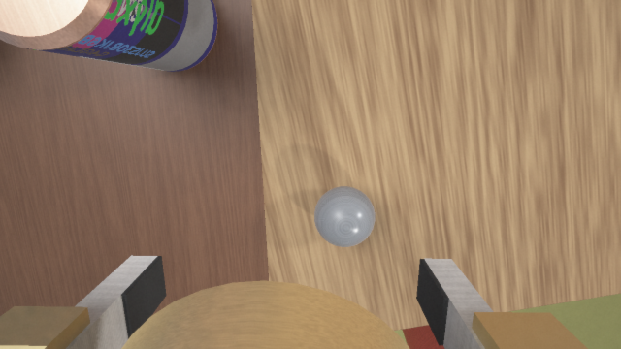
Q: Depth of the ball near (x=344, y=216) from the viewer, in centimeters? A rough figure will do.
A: 22
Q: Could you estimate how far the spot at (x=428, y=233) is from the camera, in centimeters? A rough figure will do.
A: 26
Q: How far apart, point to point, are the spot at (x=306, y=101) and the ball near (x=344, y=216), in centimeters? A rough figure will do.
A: 9
